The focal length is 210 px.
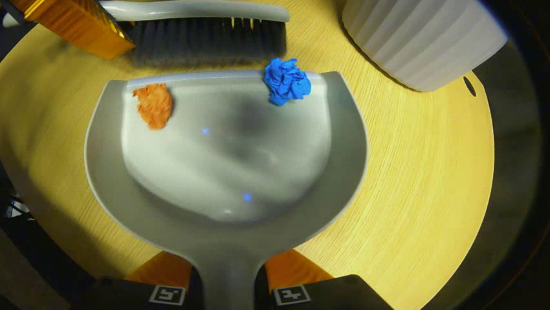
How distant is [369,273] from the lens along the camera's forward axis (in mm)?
164

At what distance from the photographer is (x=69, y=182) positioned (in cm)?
12.9

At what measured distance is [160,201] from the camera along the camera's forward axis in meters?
0.139

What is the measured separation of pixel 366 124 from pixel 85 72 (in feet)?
1.058

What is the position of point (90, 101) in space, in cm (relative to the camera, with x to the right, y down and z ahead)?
(-19.1, -6.4, 14.6)

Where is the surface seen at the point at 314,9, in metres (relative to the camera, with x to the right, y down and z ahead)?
(0.071, -0.223, 0.217)

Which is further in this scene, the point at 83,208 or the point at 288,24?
the point at 288,24

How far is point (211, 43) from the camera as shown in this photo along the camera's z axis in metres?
0.149

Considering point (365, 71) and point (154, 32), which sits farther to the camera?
point (365, 71)

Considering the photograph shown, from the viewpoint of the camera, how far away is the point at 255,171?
0.162m

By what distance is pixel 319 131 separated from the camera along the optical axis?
177 mm

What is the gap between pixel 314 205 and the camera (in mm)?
146

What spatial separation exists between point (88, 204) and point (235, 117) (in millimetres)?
174

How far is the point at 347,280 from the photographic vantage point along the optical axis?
7.7cm

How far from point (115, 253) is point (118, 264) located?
0.047 ft

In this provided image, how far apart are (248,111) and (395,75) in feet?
0.615

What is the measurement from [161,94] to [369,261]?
0.262 metres

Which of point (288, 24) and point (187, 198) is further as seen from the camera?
point (288, 24)

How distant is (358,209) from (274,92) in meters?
0.139

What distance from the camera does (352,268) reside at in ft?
0.533

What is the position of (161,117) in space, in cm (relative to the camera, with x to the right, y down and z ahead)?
(-9.2, -3.5, 14.9)
